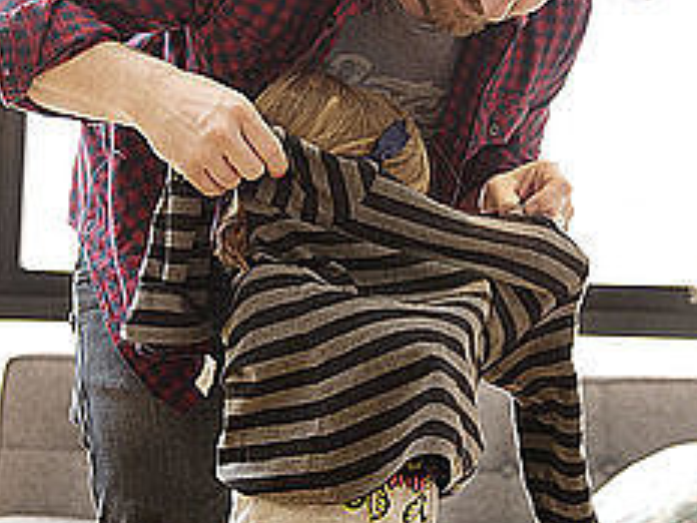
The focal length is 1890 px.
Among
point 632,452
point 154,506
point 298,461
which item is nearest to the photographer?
point 298,461

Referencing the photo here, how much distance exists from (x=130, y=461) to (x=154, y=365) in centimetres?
10

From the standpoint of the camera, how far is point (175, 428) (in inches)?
64.0

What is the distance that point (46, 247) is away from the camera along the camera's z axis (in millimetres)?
4852

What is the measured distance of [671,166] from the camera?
4.76 metres

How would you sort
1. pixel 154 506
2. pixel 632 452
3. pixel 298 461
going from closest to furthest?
pixel 298 461
pixel 154 506
pixel 632 452

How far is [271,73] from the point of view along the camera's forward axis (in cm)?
161

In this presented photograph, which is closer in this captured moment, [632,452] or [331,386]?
[331,386]

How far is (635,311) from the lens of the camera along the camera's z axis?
4717 millimetres

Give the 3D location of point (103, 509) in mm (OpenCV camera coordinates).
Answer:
(-217, 220, 1690)

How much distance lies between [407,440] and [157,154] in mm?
294

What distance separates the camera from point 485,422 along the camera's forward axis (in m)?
4.10

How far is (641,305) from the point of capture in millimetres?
4717

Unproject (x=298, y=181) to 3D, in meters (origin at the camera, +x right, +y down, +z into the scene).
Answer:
(-0.04, -0.06, 1.46)

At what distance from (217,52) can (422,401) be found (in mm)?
373

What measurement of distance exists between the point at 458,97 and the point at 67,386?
268cm

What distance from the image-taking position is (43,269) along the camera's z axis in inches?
190

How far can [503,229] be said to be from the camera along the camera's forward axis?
1527 millimetres

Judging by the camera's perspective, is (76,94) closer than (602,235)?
Yes

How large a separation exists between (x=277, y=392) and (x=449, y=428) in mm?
131

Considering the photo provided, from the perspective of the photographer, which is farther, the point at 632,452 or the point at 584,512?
the point at 632,452

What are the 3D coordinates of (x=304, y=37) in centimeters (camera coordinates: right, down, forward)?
(-4, -19, 160)

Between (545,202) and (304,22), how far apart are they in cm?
25
